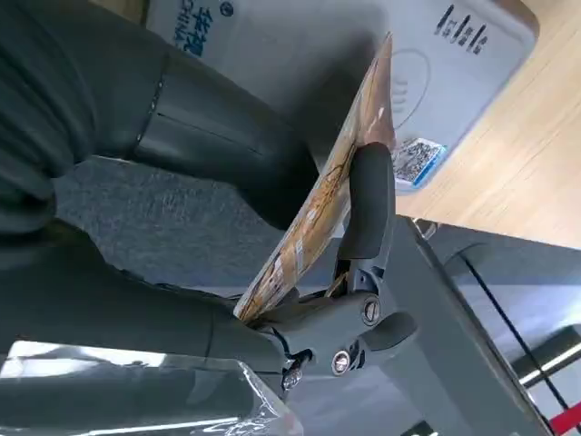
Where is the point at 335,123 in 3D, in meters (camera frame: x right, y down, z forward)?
(0.016, -0.032, 0.134)

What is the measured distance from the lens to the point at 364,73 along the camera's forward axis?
122 millimetres

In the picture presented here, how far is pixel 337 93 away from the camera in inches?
4.92

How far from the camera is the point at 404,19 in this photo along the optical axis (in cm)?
11.2

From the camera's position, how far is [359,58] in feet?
0.39

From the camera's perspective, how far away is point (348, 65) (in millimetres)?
119

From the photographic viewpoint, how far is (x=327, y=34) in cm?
11.0

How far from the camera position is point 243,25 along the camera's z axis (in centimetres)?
10.4

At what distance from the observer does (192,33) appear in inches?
4.12

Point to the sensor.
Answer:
(451, 54)
